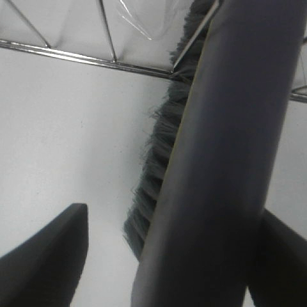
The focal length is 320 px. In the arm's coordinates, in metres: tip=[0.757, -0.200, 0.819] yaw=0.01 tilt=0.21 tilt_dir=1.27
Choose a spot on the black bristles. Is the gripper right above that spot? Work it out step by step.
Black bristles: at (156, 160)
Going straight down, the gripper lands at: (164, 225)
Error right in the picture ≈ 0.002 m
Error up in the picture ≈ 0.007 m
Picture right, in the arm's axes = (cos(yaw), sin(yaw)) = (cos(0.01), sin(0.01)) = (1.000, 0.010)
Picture up, in the arm's axes = (-sin(yaw), cos(yaw)) = (-0.010, 1.000)
Move = error right × picture right + error up × picture up = 0.002 × (1.000, 0.010) + 0.007 × (-0.010, 1.000) = (0.002, 0.007) m
New position = tip + move = (0.757, -0.200) + (0.002, 0.007) = (0.759, -0.193) m
Length of the move = √(0.002² + 0.007²) = 0.007 m
Lined up (within 0.02 m)? 0.007 < 0.02, so yes
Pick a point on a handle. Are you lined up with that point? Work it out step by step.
Handle: at (227, 160)
Going straight down, the gripper lands at: (164, 225)
Error right in the picture ≈ 0.017 m
Error up in the picture ≈ 0.029 m
Picture right, in the arm's axes = (cos(yaw), sin(yaw)) = (cos(0.01), sin(0.01)) = (1.000, 0.010)
Picture up, in the arm's axes = (-sin(yaw), cos(yaw)) = (-0.010, 1.000)
Move = error right × picture right + error up × picture up = 0.017 × (1.000, 0.010) + 0.029 × (-0.010, 1.000) = (0.017, 0.029) m
New position = tip + move = (0.757, -0.200) + (0.017, 0.029) = (0.774, -0.171) m
Length of the move = √(0.017² + 0.029²) = 0.034 m
Lined up (within 0.02 m)? 0.034 ≥ 0.02, so no
